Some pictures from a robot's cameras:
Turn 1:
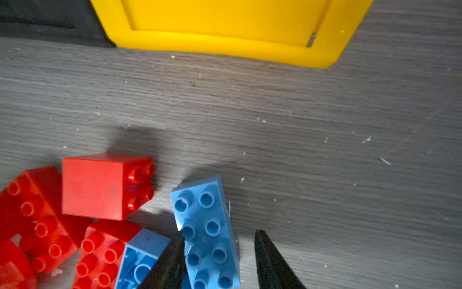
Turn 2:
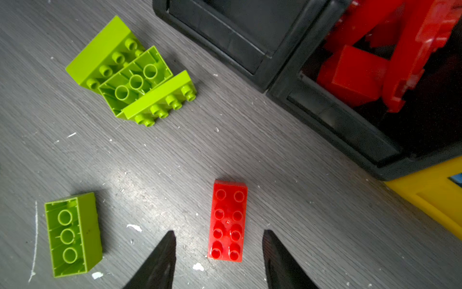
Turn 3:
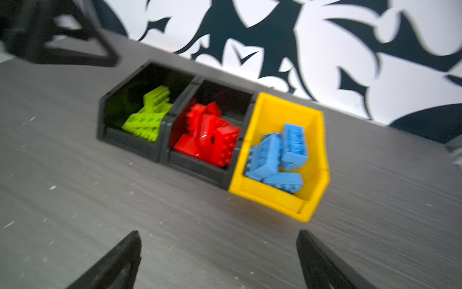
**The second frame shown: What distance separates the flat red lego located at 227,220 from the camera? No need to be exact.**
15 cm

